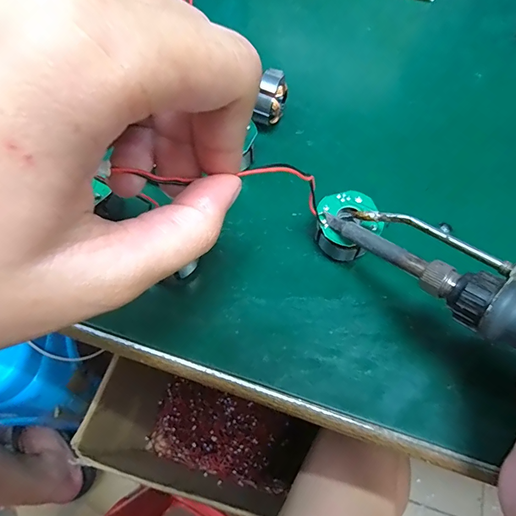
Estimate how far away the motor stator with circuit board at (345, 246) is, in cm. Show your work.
Endpoints: (348, 190), (348, 262)
Physical size ≈ 3.6 cm
Size in the image = 262 − 190 = 72 px
Focal length ≈ 390 px
Distance = focal length × physical size ÷ size in the image = 390 × 3.6 ÷ 72 = 19.5 cm
